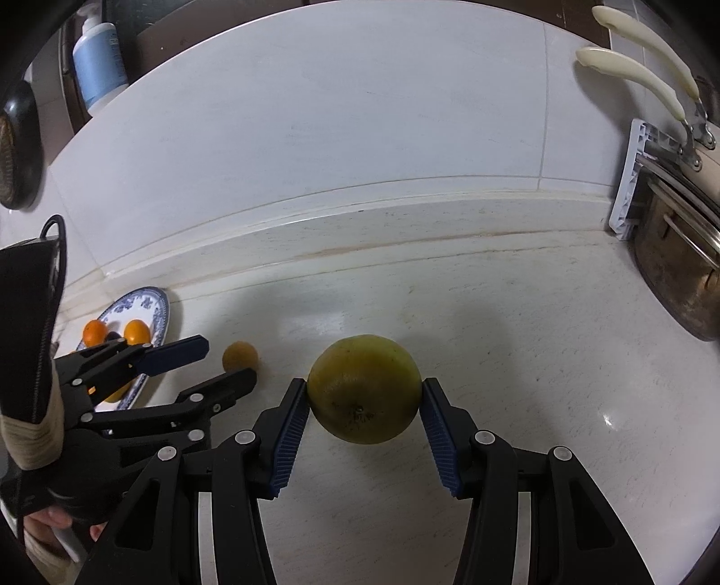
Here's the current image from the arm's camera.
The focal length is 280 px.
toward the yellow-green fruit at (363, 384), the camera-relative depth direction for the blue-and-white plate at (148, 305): closer
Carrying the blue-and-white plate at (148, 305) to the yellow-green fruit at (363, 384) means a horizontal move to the right in the frame.
